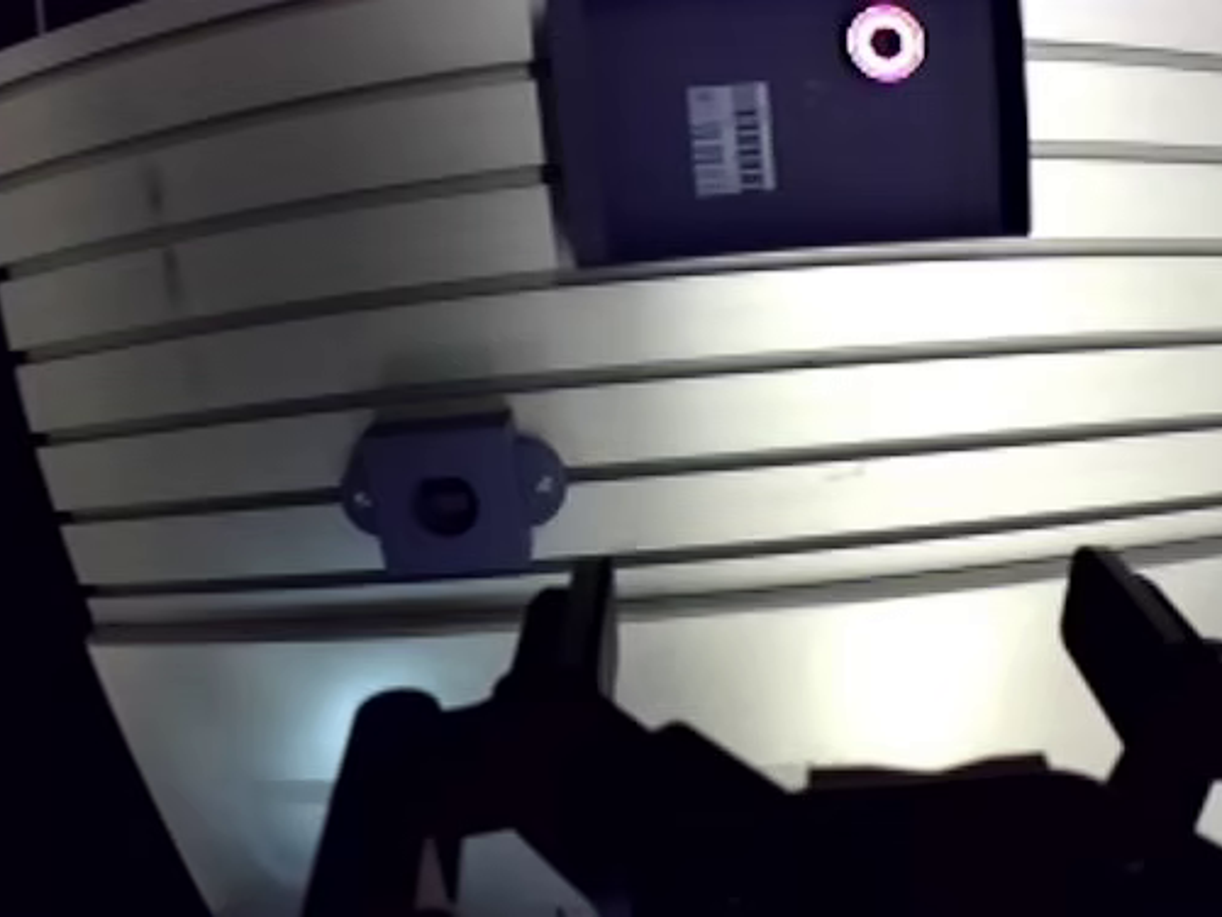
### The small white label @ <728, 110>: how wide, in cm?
4

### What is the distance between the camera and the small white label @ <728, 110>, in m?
0.40

